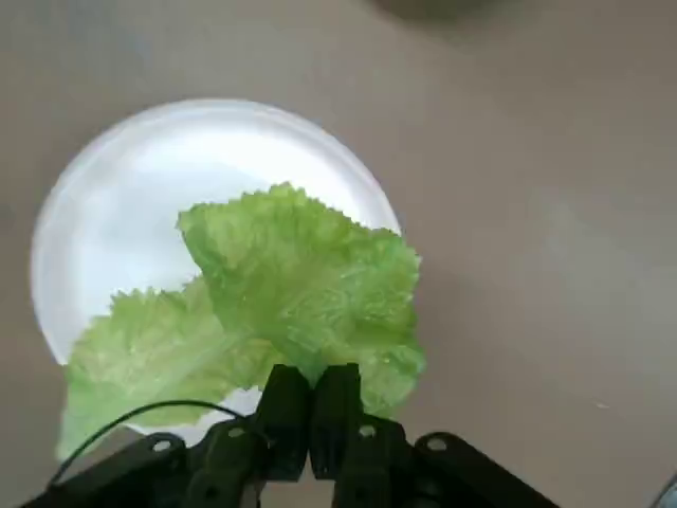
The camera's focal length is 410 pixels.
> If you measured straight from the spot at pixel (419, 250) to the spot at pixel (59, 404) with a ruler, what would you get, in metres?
It comes to 0.222 metres.
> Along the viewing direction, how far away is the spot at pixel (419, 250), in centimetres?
23.6 centimetres, roughly.
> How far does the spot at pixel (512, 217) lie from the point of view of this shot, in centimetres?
That's 23.9 centimetres.
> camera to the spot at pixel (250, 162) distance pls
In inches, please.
8.2 inches, roughly.
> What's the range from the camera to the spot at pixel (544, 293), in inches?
10.0 inches from the camera.
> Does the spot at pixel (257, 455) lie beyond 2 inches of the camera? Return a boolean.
true
